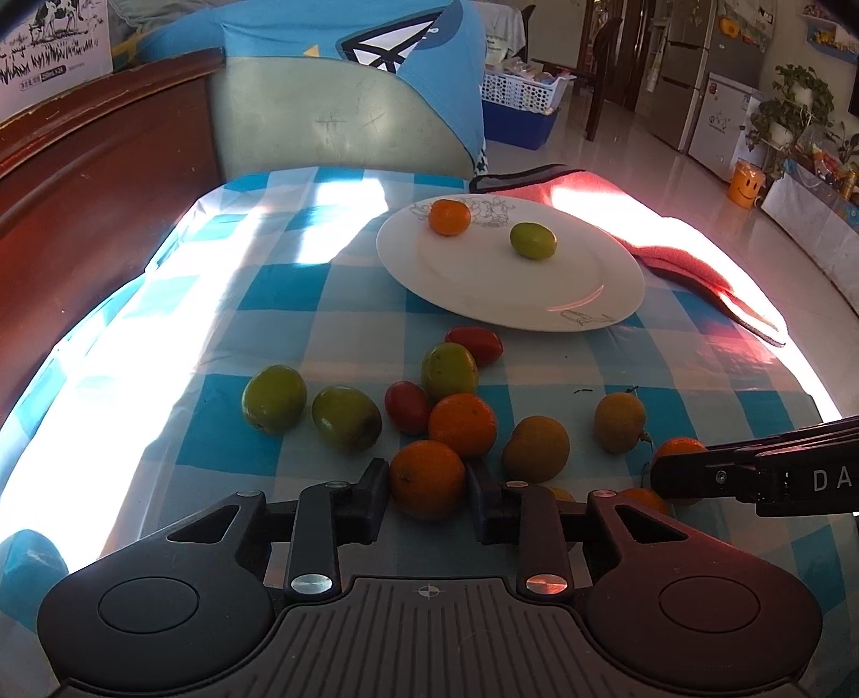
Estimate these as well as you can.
(1) If objects were handed over in order from the top of the image to the bottom, which of the orange at pixel (424, 475) or the tangerine at pixel (449, 219) would be handed over first?
(A) the orange (B) the tangerine
Solution: (B)
(2) Someone meant to say 'the left one' of the green round fruit at pixel (275, 393) and the tangerine at pixel (449, 219), as the camera sees them, but said 'the right one' by mistake. Which did they intend, the green round fruit at pixel (275, 393) or the tangerine at pixel (449, 219)?
(A) the green round fruit (B) the tangerine
Solution: (A)
(3) If the arm swaps the places of the green round fruit at pixel (275, 393) and the orange at pixel (424, 475), which way does the green round fruit at pixel (275, 393) travel in the image, left or right?
(A) right (B) left
Solution: (A)
(4) Assuming identical actual sizes, which would cover more pixels: the orange at pixel (424, 475) or the tangerine at pixel (449, 219)?
(A) the orange (B) the tangerine
Solution: (A)
(5) Starting a slow upward pan at the bottom of the picture, which would a viewer see before the other: the green round fruit at pixel (275, 393) or the tangerine at pixel (449, 219)?
(A) the green round fruit (B) the tangerine
Solution: (A)
